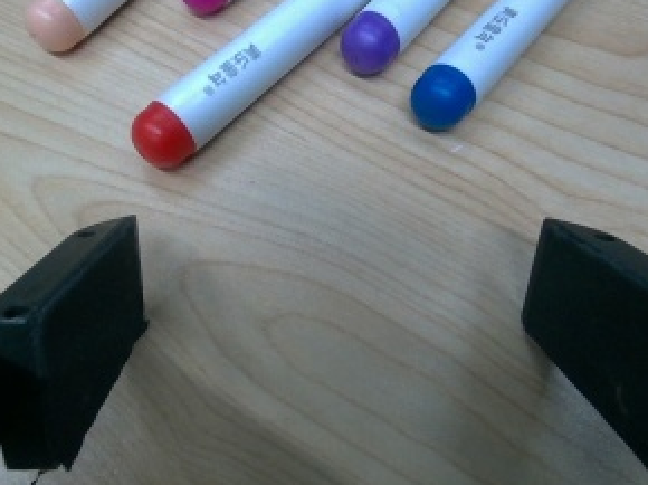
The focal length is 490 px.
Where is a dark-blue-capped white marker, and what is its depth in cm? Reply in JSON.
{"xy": [465, 74], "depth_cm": 11.3}
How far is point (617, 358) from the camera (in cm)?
6.9
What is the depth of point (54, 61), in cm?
13.6
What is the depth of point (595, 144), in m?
0.122
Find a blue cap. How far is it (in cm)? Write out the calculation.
Location: (441, 92)
Edge pixels: (420, 77), (461, 118)
Size in the image = sqrt((461 - 420)^2 + (118 - 77)^2) = 58 px
Real size: about 1.4 cm
Distance from the camera = focal length * real size / size in the image = 490 * 1.4 / 58 = 11.8 cm
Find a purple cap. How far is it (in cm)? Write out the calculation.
Location: (369, 36)
Edge pixels: (349, 64), (390, 23)
Size in the image = sqrt((390 - 349)^2 + (64 - 23)^2) = 58 px
Real size: about 1.4 cm
Distance from the camera = focal length * real size / size in the image = 490 * 1.4 / 58 = 11.8 cm
